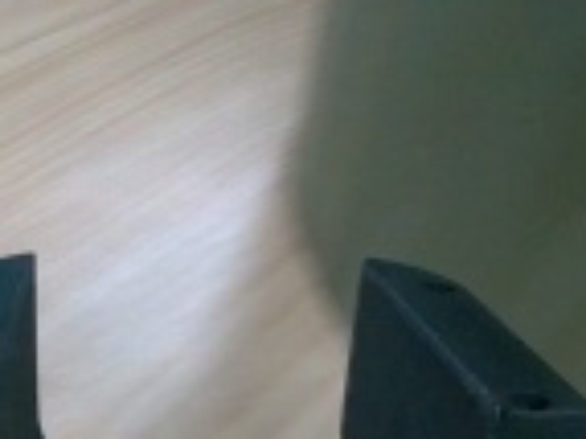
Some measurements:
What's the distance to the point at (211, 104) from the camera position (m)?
That's 0.211 m.

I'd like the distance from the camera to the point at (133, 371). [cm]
Depth: 16.7 cm.

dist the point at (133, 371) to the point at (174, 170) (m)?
Around 0.050 m.

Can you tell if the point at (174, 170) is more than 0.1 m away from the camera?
Yes.

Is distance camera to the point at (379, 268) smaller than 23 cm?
Yes.

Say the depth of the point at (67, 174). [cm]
It's 19.1 cm away.

